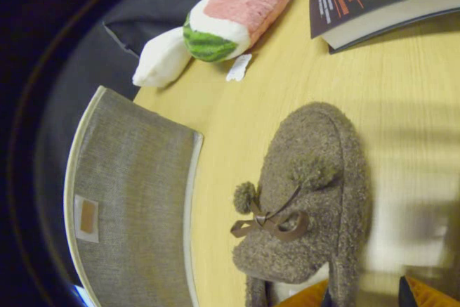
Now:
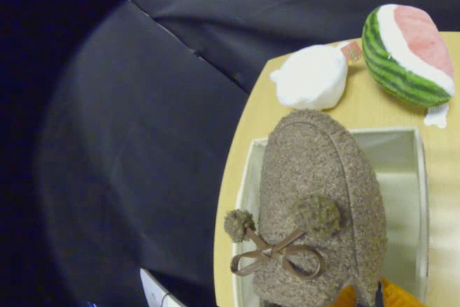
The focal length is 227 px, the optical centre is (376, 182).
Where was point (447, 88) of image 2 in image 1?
[226, 36]
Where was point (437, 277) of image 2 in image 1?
[198, 263]
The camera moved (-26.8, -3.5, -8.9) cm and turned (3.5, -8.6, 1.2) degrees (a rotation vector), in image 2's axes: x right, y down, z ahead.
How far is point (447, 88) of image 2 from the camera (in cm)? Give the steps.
Same point in image 1: (226, 36)
Lens distortion: too large to triangulate
Depth ~ 29.3 cm
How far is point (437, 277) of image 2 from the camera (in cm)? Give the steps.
Same point in image 1: (198, 263)
Lens distortion: too large to triangulate
Depth ~ 29.7 cm
